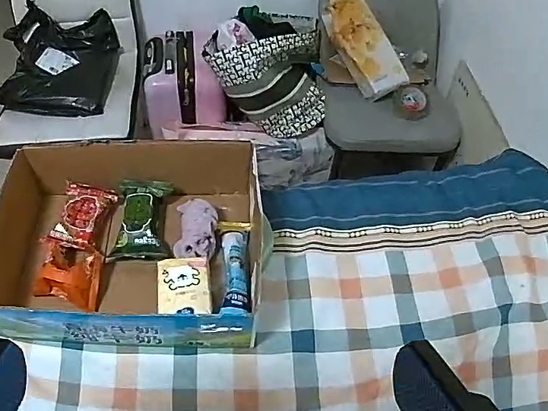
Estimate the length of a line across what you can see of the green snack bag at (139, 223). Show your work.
True size ≈ 10.9 cm
Endpoints: (138, 259), (141, 180)
Size in the image = √((141 - 138)² + (259 - 180)²) = 79 px
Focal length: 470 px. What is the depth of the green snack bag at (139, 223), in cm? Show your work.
Distance from the camera = focal length × true size / size in the image = 470 × 10.9 / 79 = 64.8 cm
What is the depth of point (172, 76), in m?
1.24
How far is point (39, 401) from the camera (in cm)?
50.7
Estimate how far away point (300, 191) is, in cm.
68.5
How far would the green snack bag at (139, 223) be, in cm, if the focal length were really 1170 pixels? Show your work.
Distance from the camera = focal length × true size / size in the image = 1170 × 10.9 / 79 = 161.4 cm
